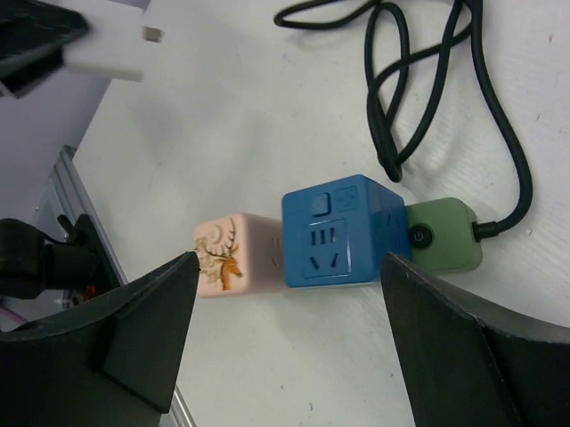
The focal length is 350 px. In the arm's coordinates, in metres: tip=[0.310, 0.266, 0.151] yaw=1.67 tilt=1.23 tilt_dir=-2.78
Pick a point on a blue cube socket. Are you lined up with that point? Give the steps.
Blue cube socket: at (343, 222)
Going straight down, the gripper lands at: (344, 272)
Gap right in the picture ≈ 0.002 m
Gap up in the picture ≈ 0.026 m
Picture right, in the arm's axes = (cos(yaw), sin(yaw)) = (cos(1.67), sin(1.67)) = (-0.099, 0.995)
Picture up, in the arm's axes = (-sin(yaw), cos(yaw)) = (-0.995, -0.099)
Move = gap right · picture right + gap up · picture up = 0.002 · (-0.099, 0.995) + 0.026 · (-0.995, -0.099) = (-0.026, -0.001) m
Target = tip + move = (0.310, 0.266) + (-0.026, -0.001) = (0.284, 0.265) m
Distance to move = √((-0.026)² + (-0.001)²) = 0.026 m
Lined up (within 0.02 m)? 0.026 ≥ 0.02, so no
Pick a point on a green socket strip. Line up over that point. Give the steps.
Green socket strip: at (440, 224)
Going straight down, the gripper lands at: (344, 272)
Gap right in the picture ≈ 0.038 m
Gap up in the picture ≈ 0.032 m
Picture right, in the arm's axes = (cos(yaw), sin(yaw)) = (cos(1.67), sin(1.67)) = (-0.099, 0.995)
Picture up, in the arm's axes = (-sin(yaw), cos(yaw)) = (-0.995, -0.099)
Move = gap right · picture right + gap up · picture up = 0.038 · (-0.099, 0.995) + 0.032 · (-0.995, -0.099) = (-0.036, 0.035) m
Target = tip + move = (0.310, 0.266) + (-0.036, 0.035) = (0.274, 0.301) m
Distance to move = √((-0.036)² + 0.035²) = 0.050 m
Lined up already (within 0.02 m)? 0.050 ≥ 0.02, so no
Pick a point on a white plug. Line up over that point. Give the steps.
White plug: at (109, 52)
Going straight down, the gripper lands at: (344, 272)
Gap right in the picture ≈ -0.155 m
Gap up in the picture ≈ 0.170 m
Picture right, in the arm's axes = (cos(yaw), sin(yaw)) = (cos(1.67), sin(1.67)) = (-0.099, 0.995)
Picture up, in the arm's axes = (-sin(yaw), cos(yaw)) = (-0.995, -0.099)
Move = gap right · picture right + gap up · picture up = -0.155 · (-0.099, 0.995) + 0.170 · (-0.995, -0.099) = (-0.154, -0.171) m
Target = tip + move = (0.310, 0.266) + (-0.154, -0.171) = (0.156, 0.095) m
Distance to move = √((-0.154)² + (-0.171)²) = 0.230 m
Lined up already (within 0.02 m)? 0.230 ≥ 0.02, so no
